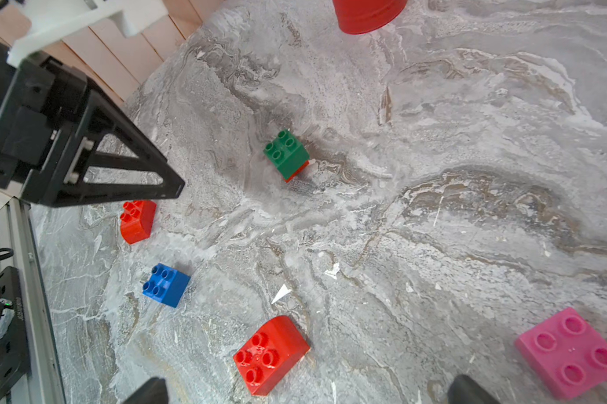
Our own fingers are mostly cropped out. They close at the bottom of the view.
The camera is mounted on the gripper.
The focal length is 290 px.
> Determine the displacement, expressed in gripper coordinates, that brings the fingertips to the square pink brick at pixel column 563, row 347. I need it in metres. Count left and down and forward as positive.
-0.133, 0.036, 0.051
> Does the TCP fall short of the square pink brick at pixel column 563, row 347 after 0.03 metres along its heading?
Yep
